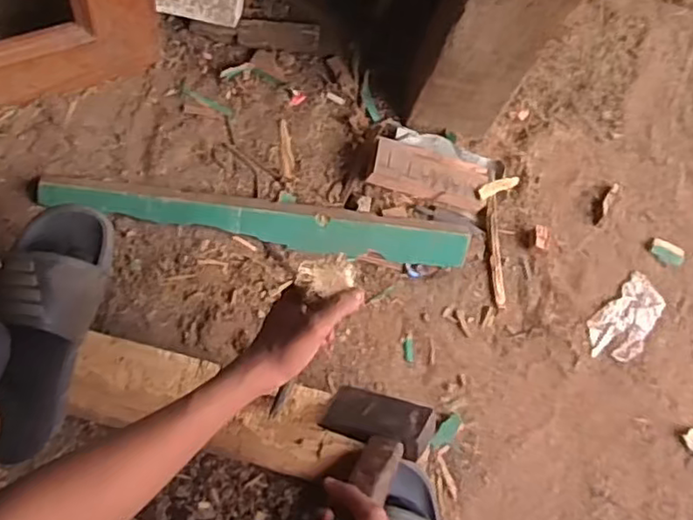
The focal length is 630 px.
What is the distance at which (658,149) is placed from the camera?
1000mm

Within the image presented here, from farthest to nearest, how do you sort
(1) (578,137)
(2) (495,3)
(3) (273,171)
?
(1) (578,137) > (3) (273,171) > (2) (495,3)

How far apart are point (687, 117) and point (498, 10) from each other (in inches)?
19.56

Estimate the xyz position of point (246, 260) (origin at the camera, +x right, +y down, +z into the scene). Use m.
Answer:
(-0.134, 0.000, 0.813)

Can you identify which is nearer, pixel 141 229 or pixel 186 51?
pixel 141 229

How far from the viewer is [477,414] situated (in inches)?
31.96

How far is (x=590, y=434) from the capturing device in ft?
2.733

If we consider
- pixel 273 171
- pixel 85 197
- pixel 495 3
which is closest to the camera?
pixel 495 3

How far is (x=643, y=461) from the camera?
2.730ft

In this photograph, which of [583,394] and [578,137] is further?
[578,137]

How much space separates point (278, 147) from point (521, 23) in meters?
0.348

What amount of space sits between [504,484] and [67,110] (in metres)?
0.740

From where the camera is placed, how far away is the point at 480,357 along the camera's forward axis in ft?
2.735

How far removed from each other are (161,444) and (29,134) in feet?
1.798

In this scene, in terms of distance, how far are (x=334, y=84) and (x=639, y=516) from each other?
65.9cm

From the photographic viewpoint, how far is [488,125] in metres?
0.891

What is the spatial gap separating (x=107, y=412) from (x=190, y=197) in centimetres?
28.7

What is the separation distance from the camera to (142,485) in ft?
1.496

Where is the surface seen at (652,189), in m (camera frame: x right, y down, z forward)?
(0.424, -0.105, 0.968)

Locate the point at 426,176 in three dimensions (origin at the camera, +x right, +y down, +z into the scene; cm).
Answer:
(10.2, -11.5, 87.3)

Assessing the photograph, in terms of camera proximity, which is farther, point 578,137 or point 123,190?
point 578,137

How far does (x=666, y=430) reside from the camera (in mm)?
847

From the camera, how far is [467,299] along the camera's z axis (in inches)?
33.67
